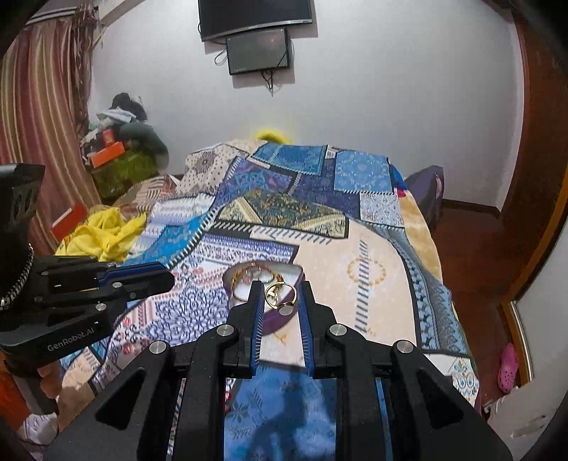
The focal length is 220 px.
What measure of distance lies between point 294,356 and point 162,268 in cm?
14.4

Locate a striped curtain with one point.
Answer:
[42,106]

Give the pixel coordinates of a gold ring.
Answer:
[278,298]

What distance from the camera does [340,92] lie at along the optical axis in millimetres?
1120

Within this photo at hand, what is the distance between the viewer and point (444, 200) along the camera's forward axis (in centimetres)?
138.2

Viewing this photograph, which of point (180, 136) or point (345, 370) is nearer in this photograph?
point (345, 370)

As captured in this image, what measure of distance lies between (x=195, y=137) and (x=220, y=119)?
0.867 feet

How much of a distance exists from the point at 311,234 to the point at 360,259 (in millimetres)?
97

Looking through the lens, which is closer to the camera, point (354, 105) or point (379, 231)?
point (379, 231)

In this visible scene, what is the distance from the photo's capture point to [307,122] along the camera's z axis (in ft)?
4.25

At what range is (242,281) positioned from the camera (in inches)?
10.45

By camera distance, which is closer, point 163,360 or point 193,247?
point 163,360

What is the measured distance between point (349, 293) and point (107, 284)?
243 mm

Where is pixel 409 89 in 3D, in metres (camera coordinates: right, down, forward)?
(0.845, -0.924, 0.979)

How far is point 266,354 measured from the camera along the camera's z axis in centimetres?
19.5

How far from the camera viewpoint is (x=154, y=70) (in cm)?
115.1

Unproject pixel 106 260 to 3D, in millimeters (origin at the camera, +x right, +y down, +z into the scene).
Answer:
(-519, 78, 519)

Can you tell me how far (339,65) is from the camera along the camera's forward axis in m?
1.01

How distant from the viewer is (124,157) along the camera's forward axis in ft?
4.17
